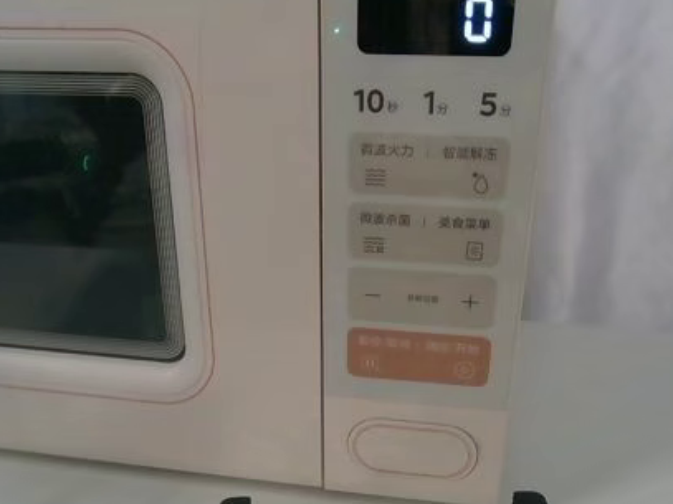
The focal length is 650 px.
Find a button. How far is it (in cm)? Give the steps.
Location: (405, 448)
Edge pixels: (347, 442), (479, 455)
Span in the image = √((479 - 347)² + (455 - 442)²) = 133 px
True span ≈ 5.8 cm
Depth = focal length · true span / span in the image = 650 · 5.8 / 133 = 28.3 cm
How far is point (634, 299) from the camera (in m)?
0.562
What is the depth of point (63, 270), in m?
0.291
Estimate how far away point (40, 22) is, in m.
0.243
